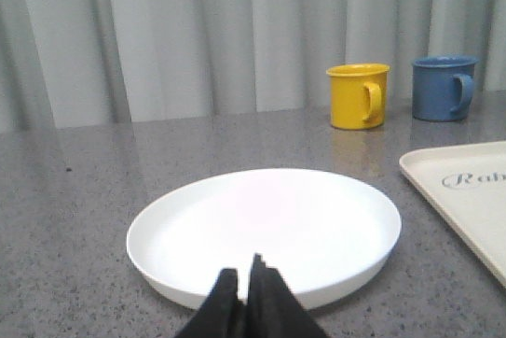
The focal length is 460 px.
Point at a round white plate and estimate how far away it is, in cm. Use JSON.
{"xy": [266, 230], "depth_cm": 34.2}
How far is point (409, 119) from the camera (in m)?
0.602
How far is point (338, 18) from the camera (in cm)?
68.0
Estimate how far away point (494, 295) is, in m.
0.247
